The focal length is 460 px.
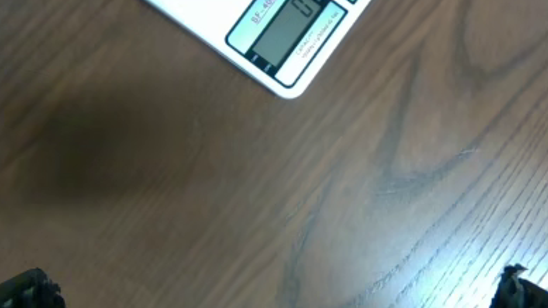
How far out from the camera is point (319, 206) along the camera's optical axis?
1.016 ft

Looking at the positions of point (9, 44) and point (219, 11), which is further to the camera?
point (9, 44)

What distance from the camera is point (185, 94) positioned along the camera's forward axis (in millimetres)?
318

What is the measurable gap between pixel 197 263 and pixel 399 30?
0.213m

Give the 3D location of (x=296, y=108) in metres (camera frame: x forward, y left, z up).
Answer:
(0.316, -0.016, 0.031)

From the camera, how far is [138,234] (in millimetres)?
311

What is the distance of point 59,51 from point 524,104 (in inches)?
12.91

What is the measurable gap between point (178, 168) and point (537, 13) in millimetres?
275

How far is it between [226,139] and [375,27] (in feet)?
0.431

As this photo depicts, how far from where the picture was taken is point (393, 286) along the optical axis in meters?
0.304

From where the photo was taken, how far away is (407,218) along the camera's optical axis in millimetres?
308

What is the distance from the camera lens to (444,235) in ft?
1.004

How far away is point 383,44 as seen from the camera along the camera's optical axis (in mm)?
318

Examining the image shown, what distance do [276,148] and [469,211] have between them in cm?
13.7

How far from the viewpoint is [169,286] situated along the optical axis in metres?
0.307

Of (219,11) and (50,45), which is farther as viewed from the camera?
(50,45)

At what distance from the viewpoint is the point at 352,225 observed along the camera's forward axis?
1.011ft

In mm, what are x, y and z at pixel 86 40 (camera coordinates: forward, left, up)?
(324, 133, 81)

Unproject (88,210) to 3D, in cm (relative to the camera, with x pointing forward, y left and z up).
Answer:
(31.3, 12.6, -3.8)

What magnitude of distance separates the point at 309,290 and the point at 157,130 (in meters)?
0.150

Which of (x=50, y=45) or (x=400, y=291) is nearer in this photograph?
(x=400, y=291)
